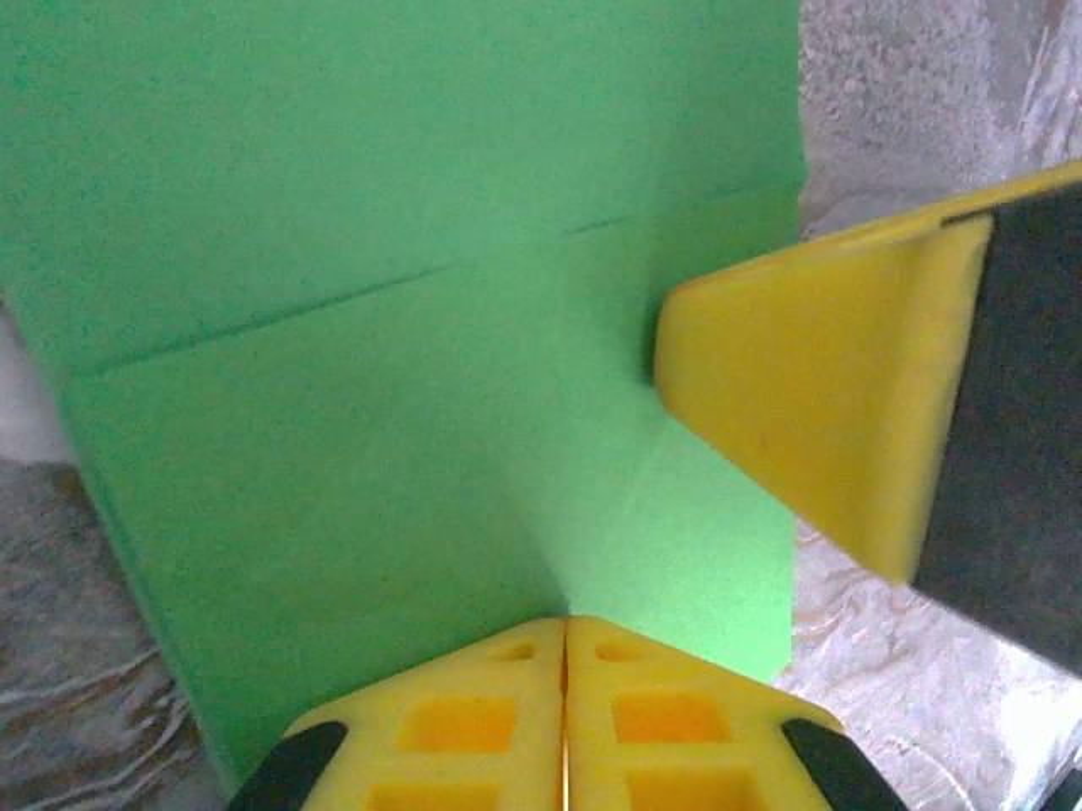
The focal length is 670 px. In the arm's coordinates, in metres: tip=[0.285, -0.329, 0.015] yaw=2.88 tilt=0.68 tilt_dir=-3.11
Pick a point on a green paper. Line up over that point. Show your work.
Green paper: at (359, 485)
Spot straight below the gripper: (556, 653)
Error right in the picture ≈ -0.026 m
Error up in the picture ≈ 0.032 m
Picture right, in the arm's axes = (cos(yaw), sin(yaw)) = (cos(2.88), sin(2.88)) = (-0.966, 0.259)
Picture up, in the arm's axes = (-sin(yaw), cos(yaw)) = (-0.259, -0.966)
Move = error right * picture right + error up * picture up = -0.026 * (-0.966, 0.259) + 0.032 * (-0.259, -0.966) = (0.017, -0.038) m
Goal = tip + move = (0.285, -0.329) + (0.017, -0.038) = (0.302, -0.367) m
Length of the move = sqrt(0.017^2 + (-0.038)^2) = 0.042 m
Lined up before moving (within 0.02 m)? 0.042 >= 0.02, so no
